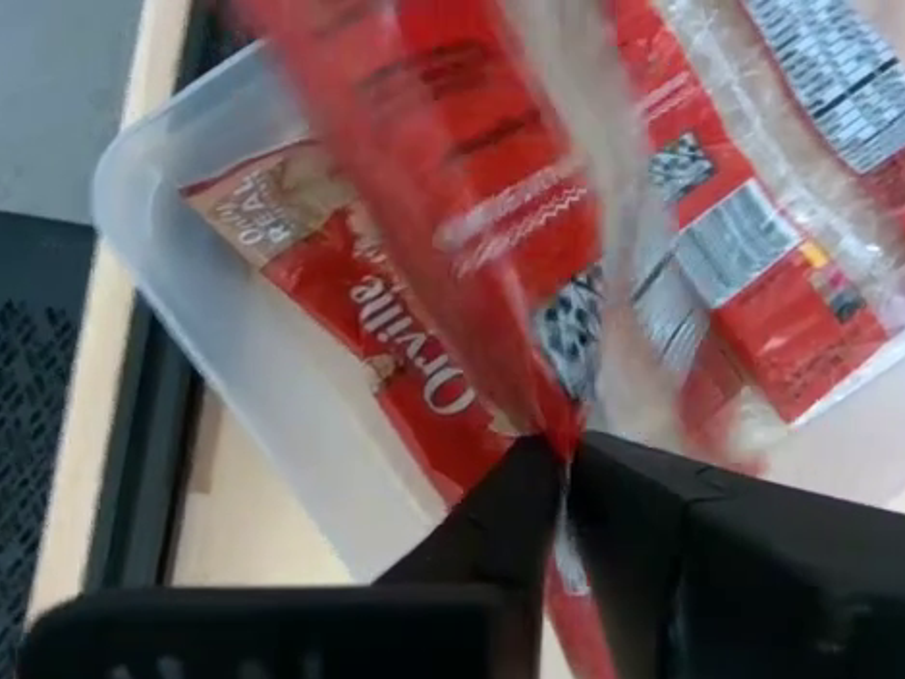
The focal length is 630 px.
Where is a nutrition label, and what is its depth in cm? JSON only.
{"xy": [848, 78], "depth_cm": 19.9}
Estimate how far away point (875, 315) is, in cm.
19.6
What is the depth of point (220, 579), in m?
0.20
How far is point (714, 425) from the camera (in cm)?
19.7
